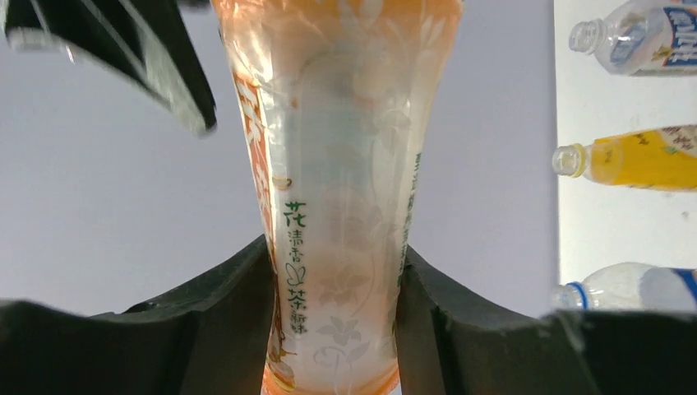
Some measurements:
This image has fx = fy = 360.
- If the hand keeps moving straight where it points, how far until the fingertips are level with the yellow juice bottle (cm)? Round it. Number only.
= 14
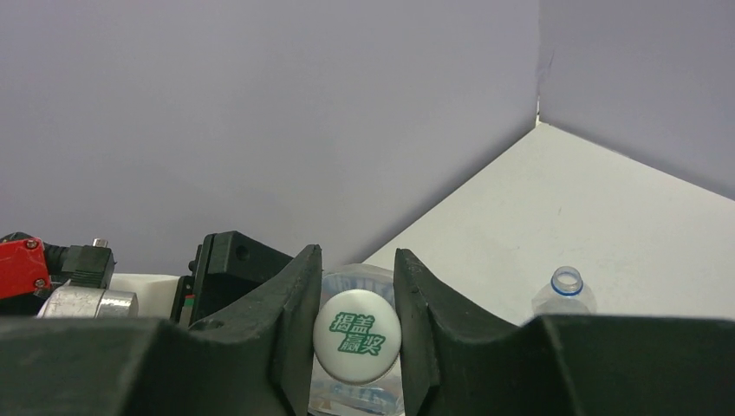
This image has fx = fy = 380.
- If the hand keeps moving straight where it points, how far until the fingertips are level with the bottle at (565, 298) (cm)? Round it. Number only.
= 10
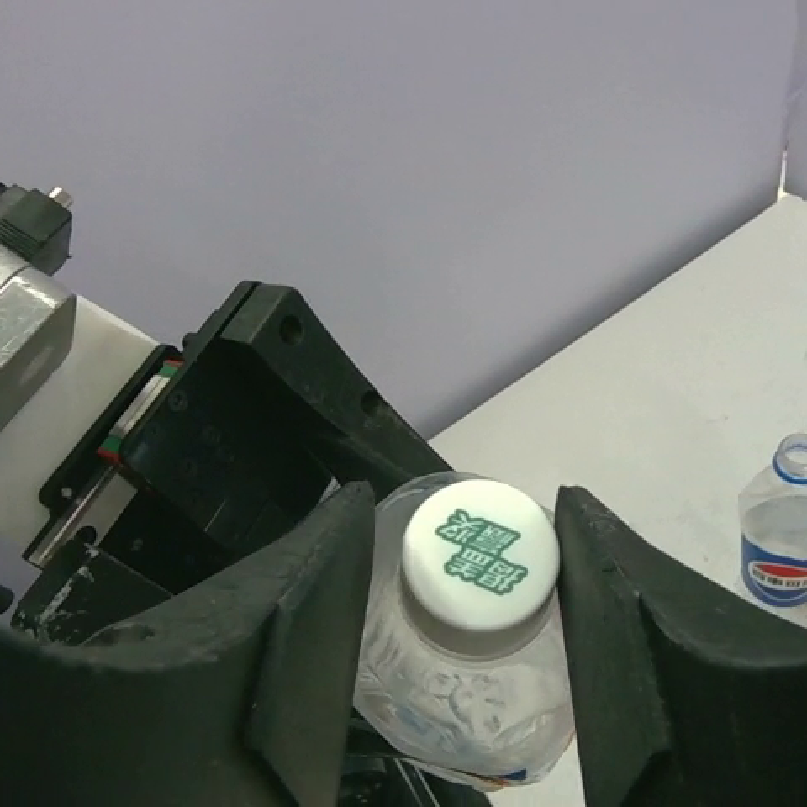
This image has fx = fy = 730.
- If the hand keeps moving straight where it points, how far until the fingertips are level with the white-and-blue label at (785, 580) (cm)? Round it. Number only.
= 15
